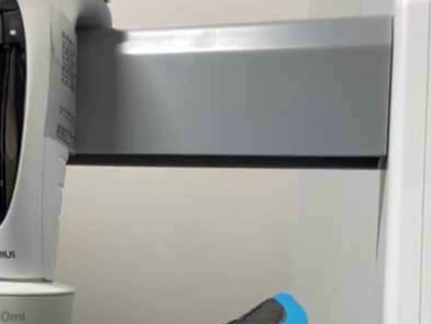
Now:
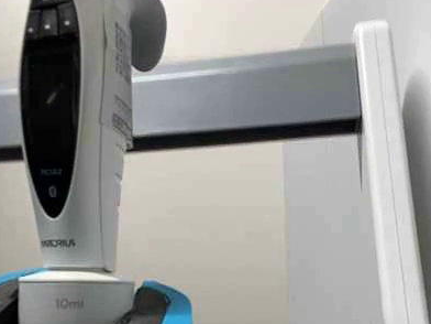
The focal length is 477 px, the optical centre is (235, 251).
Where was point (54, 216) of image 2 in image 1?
moved
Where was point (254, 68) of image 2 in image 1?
[227, 54]
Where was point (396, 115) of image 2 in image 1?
out of view
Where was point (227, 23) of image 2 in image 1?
out of view
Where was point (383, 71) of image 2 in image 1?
out of view
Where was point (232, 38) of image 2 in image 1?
out of view
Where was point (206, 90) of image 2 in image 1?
[150, 86]
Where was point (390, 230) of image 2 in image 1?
out of view
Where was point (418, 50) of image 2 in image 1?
out of view
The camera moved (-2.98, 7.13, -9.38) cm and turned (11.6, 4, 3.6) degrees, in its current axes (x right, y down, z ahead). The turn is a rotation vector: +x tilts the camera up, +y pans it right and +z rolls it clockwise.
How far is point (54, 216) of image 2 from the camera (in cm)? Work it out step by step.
Match in image 1: it moved, so can't triangulate
Estimated depth ≈ 11.6 cm
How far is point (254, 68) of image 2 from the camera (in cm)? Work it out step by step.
Match in image 1: (227, 54)
Lens distortion: small
With the camera's turn undone = (227, 54) rotated by (-11.6, -4, -3.6) degrees = (186, 161)
Parallax in y = 161 - 68 = 93 px
Pixels from centre = 161 - 251 = -90 px
Depth = (focal length · move down - pixels from centre · move ahead) / parallax = (477 · 7.13 - (-90) · (-9.38)) / 93 = (3401.01 - 844.2) / 93 = 2556.81 / 93 = 27.5 cm
